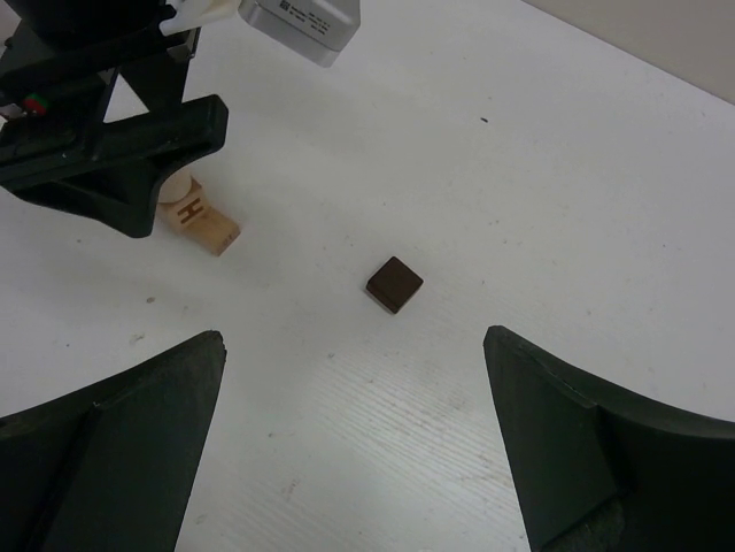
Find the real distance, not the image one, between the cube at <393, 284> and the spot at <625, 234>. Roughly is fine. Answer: 22 centimeters.
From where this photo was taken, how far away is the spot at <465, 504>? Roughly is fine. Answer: 28 centimeters.
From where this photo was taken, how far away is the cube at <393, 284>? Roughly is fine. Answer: 32 centimeters.
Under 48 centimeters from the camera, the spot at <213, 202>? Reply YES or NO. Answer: YES.
